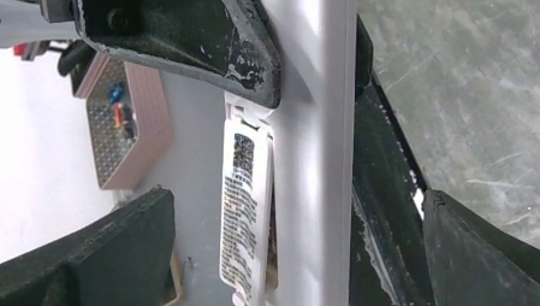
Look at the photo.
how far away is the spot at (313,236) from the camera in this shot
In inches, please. 6 inches
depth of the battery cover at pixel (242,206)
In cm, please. 16 centimetres
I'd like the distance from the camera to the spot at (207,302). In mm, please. 666 millimetres
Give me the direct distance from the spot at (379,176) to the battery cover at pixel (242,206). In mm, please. 304 millimetres
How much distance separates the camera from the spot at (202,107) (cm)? 69 centimetres
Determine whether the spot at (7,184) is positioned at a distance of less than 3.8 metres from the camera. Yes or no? yes
